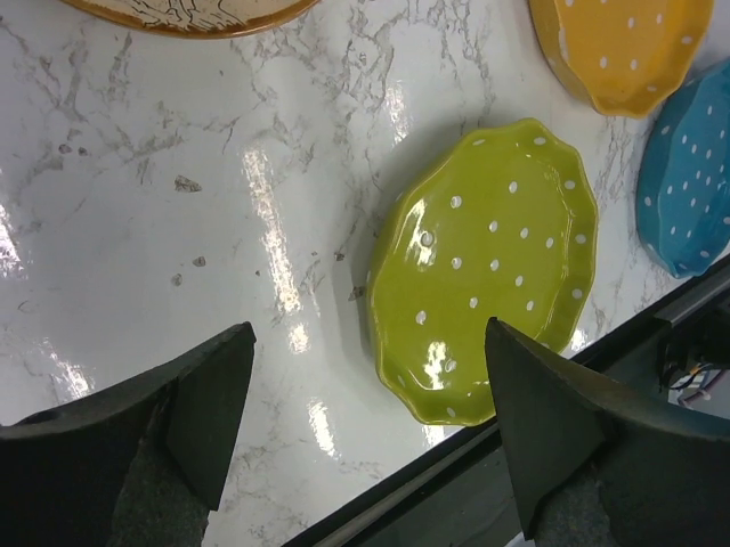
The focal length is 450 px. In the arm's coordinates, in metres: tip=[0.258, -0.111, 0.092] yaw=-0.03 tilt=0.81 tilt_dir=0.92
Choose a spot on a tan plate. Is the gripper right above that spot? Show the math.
Tan plate: pixel (173, 17)
Spot straight below the gripper: (277, 276)
Gap right in the image ≈ -0.041 m
Gap up in the image ≈ 0.103 m
Image right, in the arm's axes = (cos(yaw), sin(yaw)) = (cos(-0.03), sin(-0.03)) = (1.000, -0.030)
Image up, in the arm's axes = (-sin(yaw), cos(yaw)) = (0.030, 1.000)
Move = gap right × image right + gap up × image up = -0.041 × (1.000, -0.030) + 0.103 × (0.030, 1.000) = (-0.038, 0.104) m
Goal = tip + move = (0.258, -0.111) + (-0.038, 0.104) = (0.220, -0.007) m
Distance to move = √((-0.038)² + 0.104²) = 0.111 m
Lined up (within 0.02 m)? 0.111 ≥ 0.02, so no
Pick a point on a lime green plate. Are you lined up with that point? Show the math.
Lime green plate: pixel (491, 238)
Spot straight below the gripper: (277, 276)
Gap right in the image ≈ 0.139 m
Gap up in the image ≈ 0.006 m
Image right, in the arm's axes = (cos(yaw), sin(yaw)) = (cos(-0.03), sin(-0.03)) = (1.000, -0.030)
Image up, in the arm's axes = (-sin(yaw), cos(yaw)) = (0.030, 1.000)
Move = gap right × image right + gap up × image up = 0.139 × (1.000, -0.030) + 0.006 × (0.030, 1.000) = (0.139, 0.002) m
Goal = tip + move = (0.258, -0.111) + (0.139, 0.002) = (0.397, -0.109) m
Distance to move = √(0.139² + 0.002²) = 0.139 m
Lined up (within 0.02 m)? 0.139 ≥ 0.02, so no
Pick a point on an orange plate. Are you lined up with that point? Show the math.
Orange plate: pixel (622, 54)
Spot straight below the gripper: (277, 276)
Gap right in the image ≈ 0.252 m
Gap up in the image ≈ 0.127 m
Image right, in the arm's axes = (cos(yaw), sin(yaw)) = (cos(-0.03), sin(-0.03)) = (1.000, -0.030)
Image up, in the arm's axes = (-sin(yaw), cos(yaw)) = (0.030, 1.000)
Move = gap right × image right + gap up × image up = 0.252 × (1.000, -0.030) + 0.127 × (0.030, 1.000) = (0.256, 0.119) m
Goal = tip + move = (0.258, -0.111) + (0.256, 0.119) = (0.514, 0.008) m
Distance to move = √(0.256² + 0.119²) = 0.282 m
Lined up (within 0.02 m)? 0.282 ≥ 0.02, so no
